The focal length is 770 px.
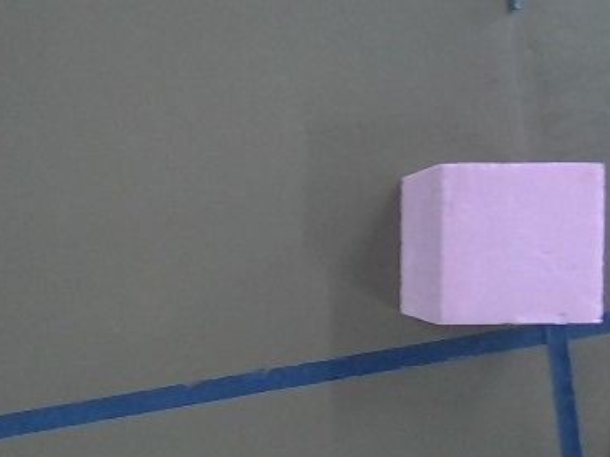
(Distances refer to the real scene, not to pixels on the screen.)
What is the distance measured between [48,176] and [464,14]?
0.196 meters

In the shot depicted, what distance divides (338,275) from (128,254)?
0.303 feet

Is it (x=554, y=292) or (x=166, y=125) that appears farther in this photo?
(x=166, y=125)

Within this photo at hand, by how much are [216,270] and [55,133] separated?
0.090 meters

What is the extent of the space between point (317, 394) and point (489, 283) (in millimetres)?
96

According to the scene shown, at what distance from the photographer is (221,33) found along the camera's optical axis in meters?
0.336

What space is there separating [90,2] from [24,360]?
0.155m

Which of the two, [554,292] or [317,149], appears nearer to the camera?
[554,292]

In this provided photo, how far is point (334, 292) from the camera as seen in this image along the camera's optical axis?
34.0 cm

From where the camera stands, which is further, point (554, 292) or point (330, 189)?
point (330, 189)

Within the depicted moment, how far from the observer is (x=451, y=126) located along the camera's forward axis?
349 mm

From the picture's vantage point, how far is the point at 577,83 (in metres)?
0.358

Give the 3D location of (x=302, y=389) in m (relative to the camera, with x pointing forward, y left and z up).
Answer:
(0.336, 0.001, -0.071)

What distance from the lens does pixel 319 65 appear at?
34.2 centimetres

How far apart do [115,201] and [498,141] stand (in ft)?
0.563

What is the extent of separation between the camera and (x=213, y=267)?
333 millimetres

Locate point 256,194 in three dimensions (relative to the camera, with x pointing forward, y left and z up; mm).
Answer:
(337, 21, 15)

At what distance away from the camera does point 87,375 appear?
324 mm

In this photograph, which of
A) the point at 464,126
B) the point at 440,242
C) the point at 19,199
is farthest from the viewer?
the point at 464,126

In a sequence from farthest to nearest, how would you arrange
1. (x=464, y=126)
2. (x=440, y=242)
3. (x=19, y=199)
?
(x=464, y=126)
(x=19, y=199)
(x=440, y=242)

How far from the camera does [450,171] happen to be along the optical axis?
28.7cm

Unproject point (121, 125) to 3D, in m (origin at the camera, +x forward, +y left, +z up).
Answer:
(0.329, 0.078, 0.044)

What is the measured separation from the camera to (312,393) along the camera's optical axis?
337 mm
